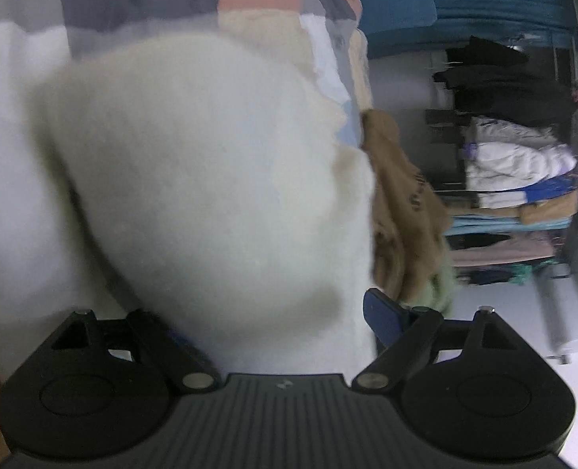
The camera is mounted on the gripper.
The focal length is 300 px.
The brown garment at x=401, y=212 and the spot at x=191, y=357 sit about 59.6 cm from each other.
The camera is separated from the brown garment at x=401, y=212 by 60.0 cm.
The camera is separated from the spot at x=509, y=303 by 222.2 cm.
